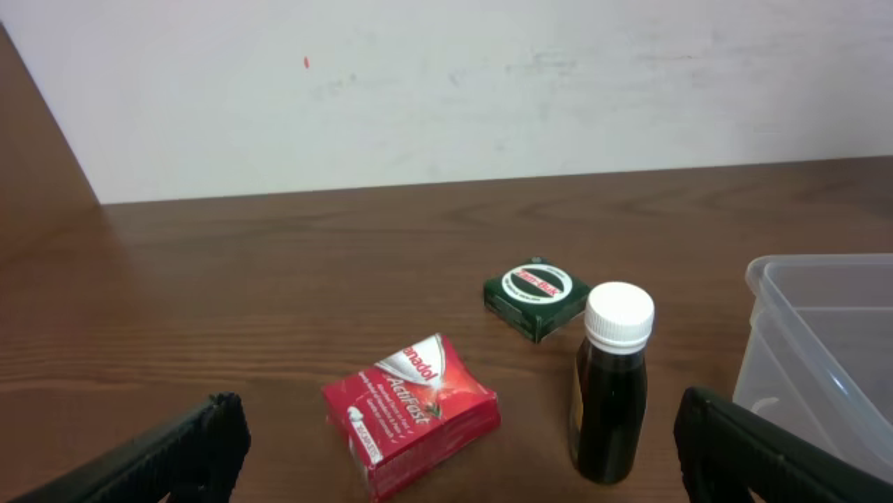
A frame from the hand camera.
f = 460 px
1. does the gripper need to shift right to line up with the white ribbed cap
yes
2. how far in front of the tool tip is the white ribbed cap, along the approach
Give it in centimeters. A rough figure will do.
Around 11 centimetres forward.
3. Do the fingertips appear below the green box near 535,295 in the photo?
Yes.
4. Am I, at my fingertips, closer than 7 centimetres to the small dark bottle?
no
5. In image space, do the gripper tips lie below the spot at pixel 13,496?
No.
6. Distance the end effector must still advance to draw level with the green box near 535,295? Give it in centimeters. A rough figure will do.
Around 24 centimetres forward.
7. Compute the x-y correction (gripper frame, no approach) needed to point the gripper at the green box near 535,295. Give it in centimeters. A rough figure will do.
Move 7 centimetres to the right and 12 centimetres down.
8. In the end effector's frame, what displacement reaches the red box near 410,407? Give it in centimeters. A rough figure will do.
The fingertips will meet the red box near 410,407 after a gripper-frame move of 2 centimetres to the left, 12 centimetres down and 13 centimetres forward.
